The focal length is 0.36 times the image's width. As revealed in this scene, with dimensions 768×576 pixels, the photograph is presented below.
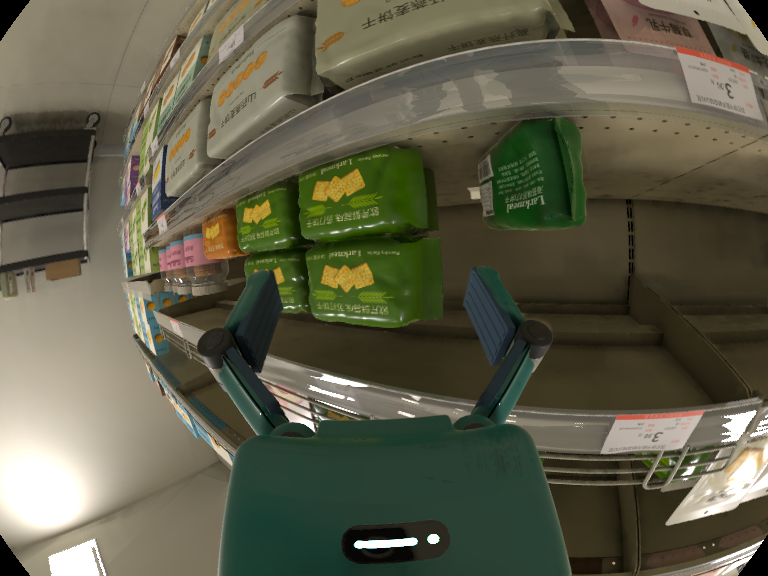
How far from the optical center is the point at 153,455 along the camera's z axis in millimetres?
1373

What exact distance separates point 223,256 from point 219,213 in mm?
60

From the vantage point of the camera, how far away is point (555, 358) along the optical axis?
267 mm

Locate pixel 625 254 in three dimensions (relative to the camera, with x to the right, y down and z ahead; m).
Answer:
(0.435, -0.060, 0.358)

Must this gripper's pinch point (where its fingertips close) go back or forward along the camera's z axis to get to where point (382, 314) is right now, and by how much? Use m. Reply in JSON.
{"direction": "forward", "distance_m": 0.055}

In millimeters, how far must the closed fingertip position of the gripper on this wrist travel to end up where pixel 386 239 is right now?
62

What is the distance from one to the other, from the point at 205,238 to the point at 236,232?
0.258ft

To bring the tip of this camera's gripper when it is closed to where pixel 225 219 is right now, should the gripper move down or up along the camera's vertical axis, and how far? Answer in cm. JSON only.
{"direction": "up", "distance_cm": 8.9}

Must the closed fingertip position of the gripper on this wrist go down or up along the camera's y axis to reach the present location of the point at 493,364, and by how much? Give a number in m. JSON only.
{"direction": "down", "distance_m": 0.034}

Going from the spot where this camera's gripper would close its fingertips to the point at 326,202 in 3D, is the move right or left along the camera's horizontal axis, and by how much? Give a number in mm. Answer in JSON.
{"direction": "left", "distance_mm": 39}

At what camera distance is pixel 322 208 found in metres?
0.20

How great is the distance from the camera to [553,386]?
212mm

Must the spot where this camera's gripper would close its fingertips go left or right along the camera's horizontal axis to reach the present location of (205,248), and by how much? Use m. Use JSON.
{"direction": "left", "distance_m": 0.268}

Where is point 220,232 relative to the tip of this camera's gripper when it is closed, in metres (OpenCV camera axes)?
(-0.215, -0.074, 0.184)

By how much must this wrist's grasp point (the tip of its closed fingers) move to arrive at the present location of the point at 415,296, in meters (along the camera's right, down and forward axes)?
(0.027, 0.006, 0.054)

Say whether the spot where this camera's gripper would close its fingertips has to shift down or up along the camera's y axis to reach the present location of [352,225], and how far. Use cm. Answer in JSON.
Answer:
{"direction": "up", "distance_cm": 4.4}

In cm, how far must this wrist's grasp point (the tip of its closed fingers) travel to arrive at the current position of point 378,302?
5.6

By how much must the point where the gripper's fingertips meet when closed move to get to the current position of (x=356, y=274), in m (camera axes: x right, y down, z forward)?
(-0.015, -0.009, 0.061)

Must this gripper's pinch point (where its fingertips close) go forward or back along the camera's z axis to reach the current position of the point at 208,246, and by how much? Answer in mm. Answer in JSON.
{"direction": "forward", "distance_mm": 211}
